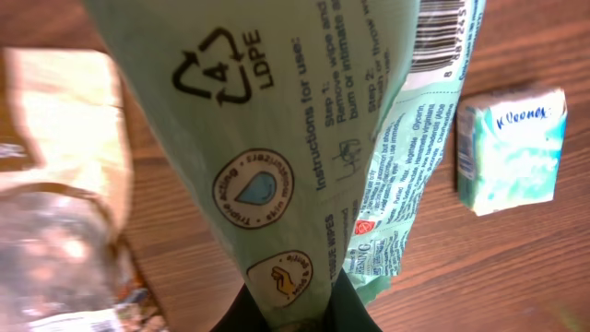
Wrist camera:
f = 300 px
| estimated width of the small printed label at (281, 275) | 0.012 meters |
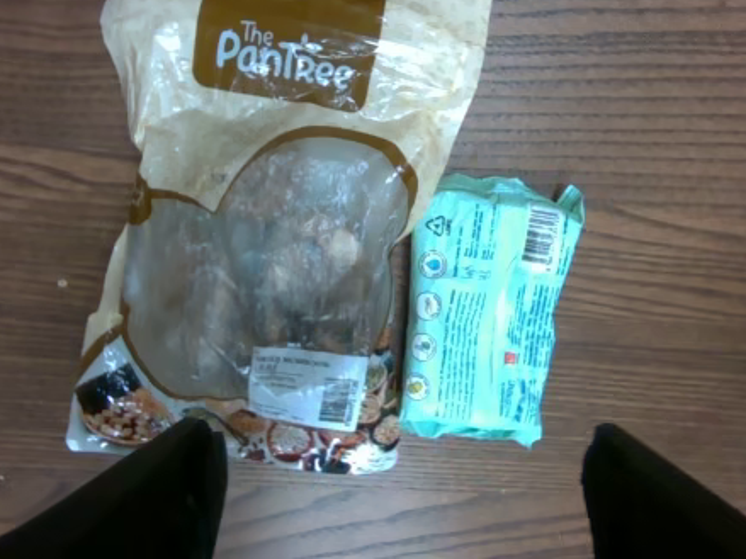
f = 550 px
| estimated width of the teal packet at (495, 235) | 0.066 meters |
